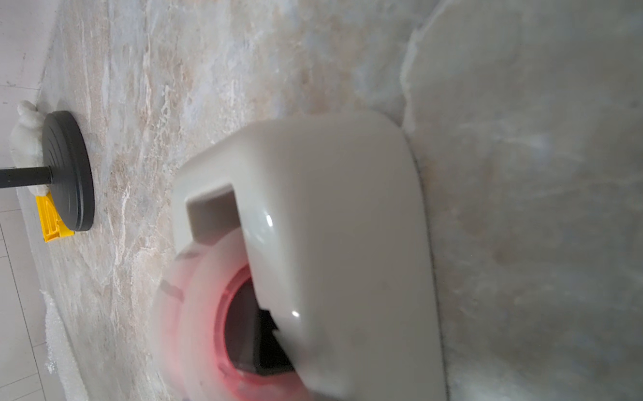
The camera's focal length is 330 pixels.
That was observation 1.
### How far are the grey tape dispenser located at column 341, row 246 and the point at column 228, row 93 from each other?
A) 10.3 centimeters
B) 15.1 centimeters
A) 10.3 centimeters

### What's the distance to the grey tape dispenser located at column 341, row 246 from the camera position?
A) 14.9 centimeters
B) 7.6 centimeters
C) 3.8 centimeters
B) 7.6 centimeters

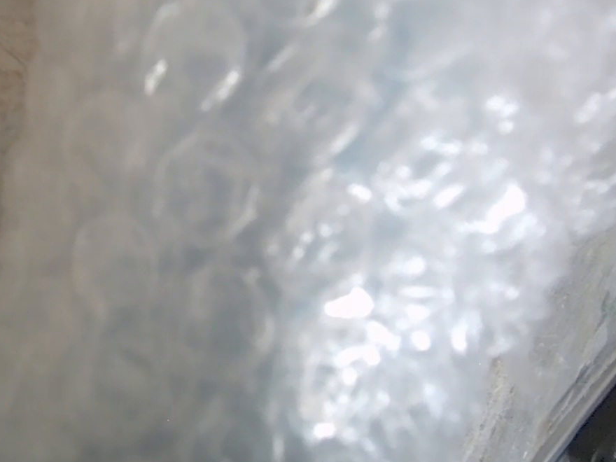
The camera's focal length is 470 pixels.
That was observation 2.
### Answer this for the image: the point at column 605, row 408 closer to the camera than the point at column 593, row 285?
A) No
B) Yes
A) No

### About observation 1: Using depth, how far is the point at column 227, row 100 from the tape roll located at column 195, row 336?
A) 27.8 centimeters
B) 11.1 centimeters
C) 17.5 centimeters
B) 11.1 centimeters

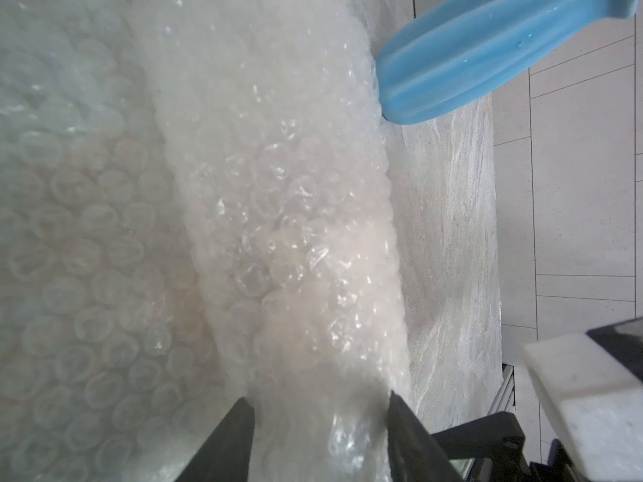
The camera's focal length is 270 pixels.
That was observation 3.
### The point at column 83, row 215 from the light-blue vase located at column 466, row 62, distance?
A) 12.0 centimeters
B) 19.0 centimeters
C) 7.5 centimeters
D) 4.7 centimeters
B) 19.0 centimeters

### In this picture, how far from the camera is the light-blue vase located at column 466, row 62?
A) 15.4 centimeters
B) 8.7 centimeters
A) 15.4 centimeters

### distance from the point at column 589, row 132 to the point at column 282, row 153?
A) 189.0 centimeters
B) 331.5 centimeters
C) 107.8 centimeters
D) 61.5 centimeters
D) 61.5 centimeters

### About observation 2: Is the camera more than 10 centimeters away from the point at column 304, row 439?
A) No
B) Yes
A) No

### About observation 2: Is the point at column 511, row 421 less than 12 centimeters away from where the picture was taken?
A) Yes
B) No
B) No

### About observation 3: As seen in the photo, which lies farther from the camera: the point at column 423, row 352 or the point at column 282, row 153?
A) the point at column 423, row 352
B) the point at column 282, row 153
A) the point at column 423, row 352

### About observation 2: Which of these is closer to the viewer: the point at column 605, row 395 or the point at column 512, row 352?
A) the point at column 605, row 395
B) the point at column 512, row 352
B) the point at column 512, row 352

